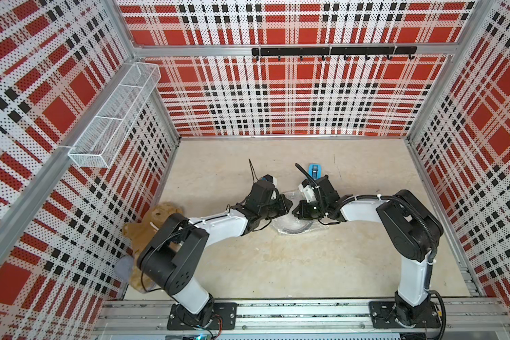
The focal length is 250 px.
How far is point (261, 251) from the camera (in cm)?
88.3
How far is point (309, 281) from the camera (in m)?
0.825
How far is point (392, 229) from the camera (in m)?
0.534
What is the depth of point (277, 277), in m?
0.830
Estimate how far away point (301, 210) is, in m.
0.860
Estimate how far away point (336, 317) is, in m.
0.761
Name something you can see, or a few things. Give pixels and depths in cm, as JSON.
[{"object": "blue tape dispenser", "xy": [315, 170], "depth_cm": 104.6}, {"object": "aluminium base rail", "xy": [291, 325], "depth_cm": 74.6}]
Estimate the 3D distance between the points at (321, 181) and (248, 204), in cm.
24.2
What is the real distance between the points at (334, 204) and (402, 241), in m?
0.243
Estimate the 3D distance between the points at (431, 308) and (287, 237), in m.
0.492
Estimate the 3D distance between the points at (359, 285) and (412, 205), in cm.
41.7
